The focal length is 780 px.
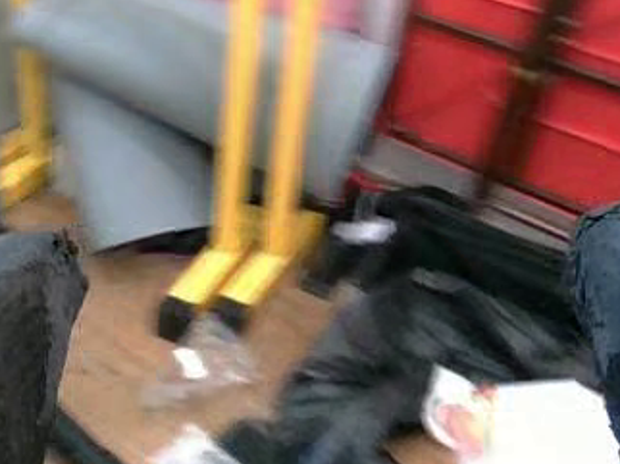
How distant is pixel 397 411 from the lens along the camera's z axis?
0.897 m

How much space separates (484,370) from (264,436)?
1.041 feet

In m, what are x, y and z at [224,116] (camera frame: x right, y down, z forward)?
(-0.133, -0.177, 1.189)

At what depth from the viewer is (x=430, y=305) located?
1051mm

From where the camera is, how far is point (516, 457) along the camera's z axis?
0.922m

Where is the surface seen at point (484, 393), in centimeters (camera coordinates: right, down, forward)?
(21.4, 20.0, 100.8)

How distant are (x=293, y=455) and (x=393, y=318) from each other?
23.1 cm

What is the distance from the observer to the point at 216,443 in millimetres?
1087

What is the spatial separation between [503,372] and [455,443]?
11.8 centimetres

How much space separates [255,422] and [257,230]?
14.90 inches

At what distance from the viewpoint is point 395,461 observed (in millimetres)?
955

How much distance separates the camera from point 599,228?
3.90 inches

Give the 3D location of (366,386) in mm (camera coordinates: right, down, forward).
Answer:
(63, 177, 923)

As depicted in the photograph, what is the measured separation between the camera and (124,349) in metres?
1.209

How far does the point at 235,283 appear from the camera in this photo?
127.7 centimetres

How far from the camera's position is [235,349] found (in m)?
1.197
